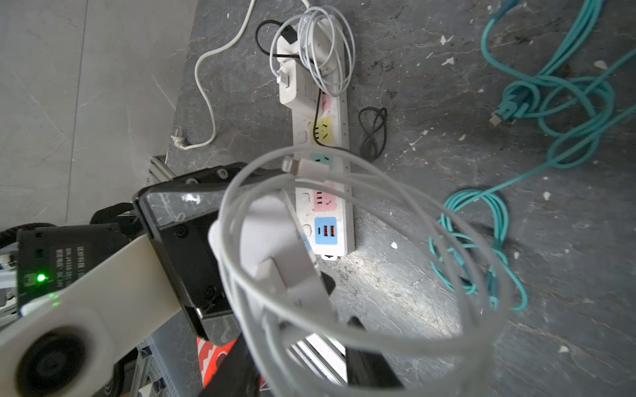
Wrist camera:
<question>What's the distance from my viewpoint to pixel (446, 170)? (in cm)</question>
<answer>About 24.5 centimeters.</answer>
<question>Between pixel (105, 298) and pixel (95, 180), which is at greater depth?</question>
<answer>Pixel (95, 180) is more distant.</answer>
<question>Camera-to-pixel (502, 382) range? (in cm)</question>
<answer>It's 21.8 centimeters away.</answer>
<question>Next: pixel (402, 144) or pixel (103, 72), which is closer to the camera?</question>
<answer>The nearer one is pixel (402, 144).</answer>
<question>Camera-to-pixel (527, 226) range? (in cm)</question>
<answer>20.8 centimeters from the camera.</answer>
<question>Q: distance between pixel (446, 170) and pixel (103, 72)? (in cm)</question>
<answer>Estimated: 75.5 centimeters.</answer>
